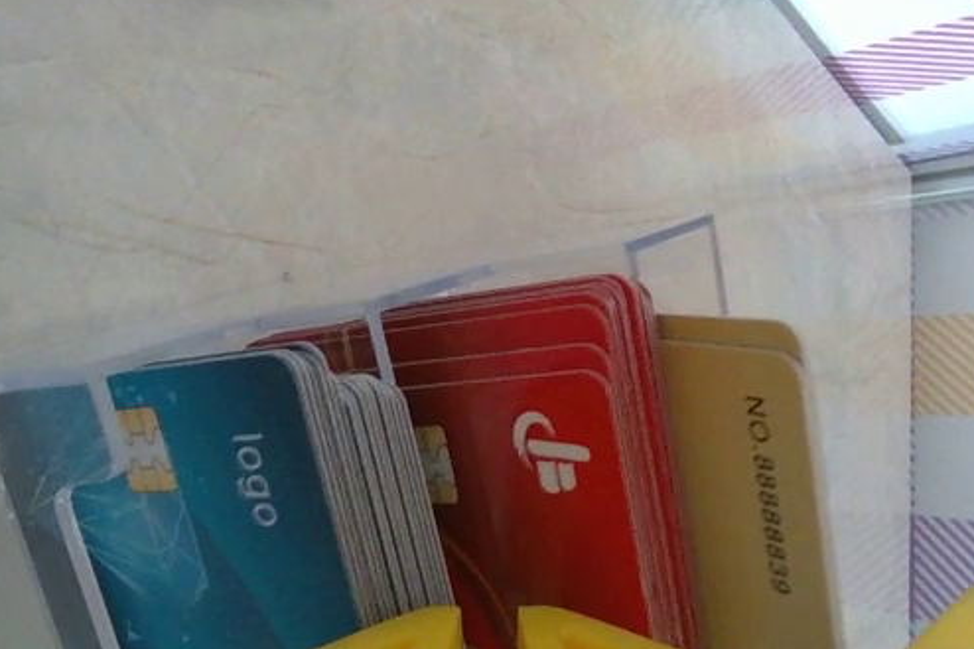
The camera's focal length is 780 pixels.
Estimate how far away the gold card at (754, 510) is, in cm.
9.8
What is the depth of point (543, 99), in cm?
24.9
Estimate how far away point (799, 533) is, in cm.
8.7
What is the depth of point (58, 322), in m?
0.14
